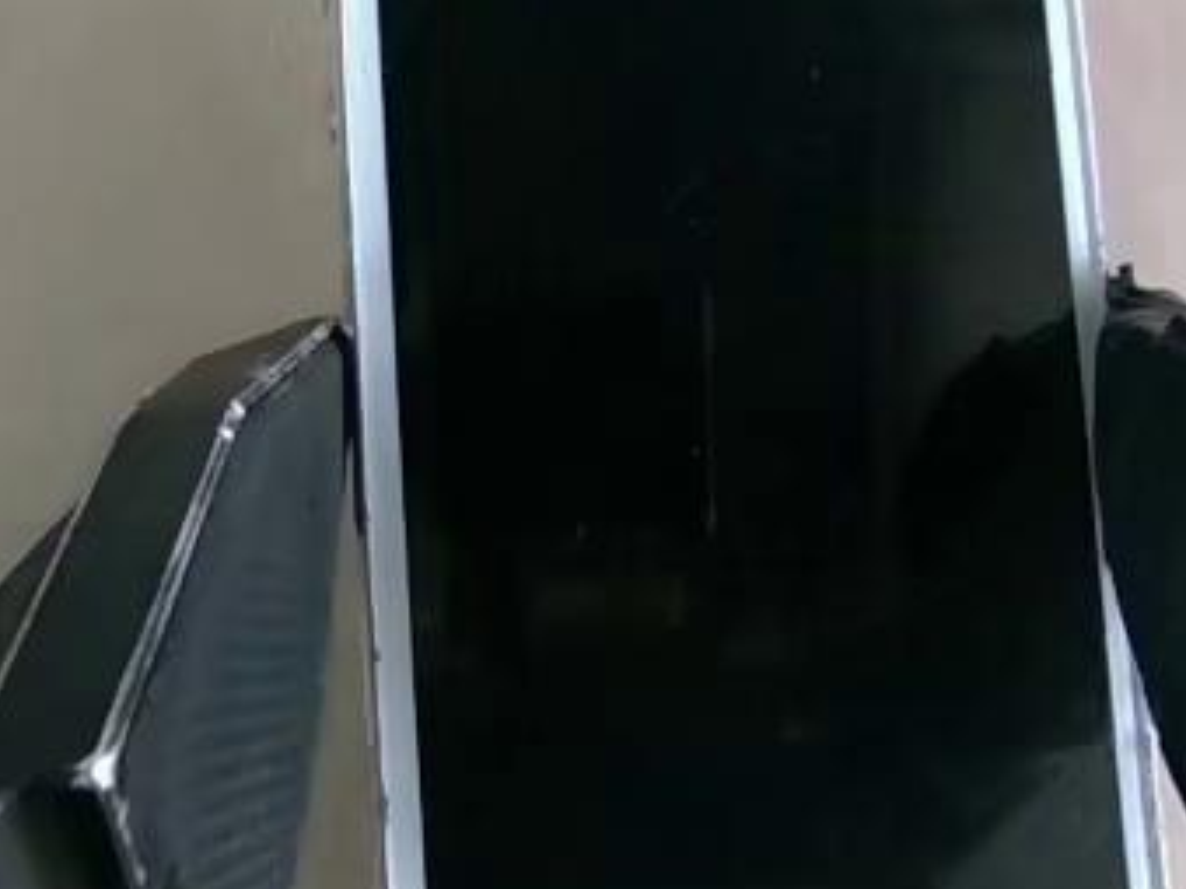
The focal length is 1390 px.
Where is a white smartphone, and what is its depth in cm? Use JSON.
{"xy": [764, 733], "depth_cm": 9.4}
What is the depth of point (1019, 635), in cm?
9.6
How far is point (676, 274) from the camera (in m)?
0.098
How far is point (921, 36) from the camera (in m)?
0.103
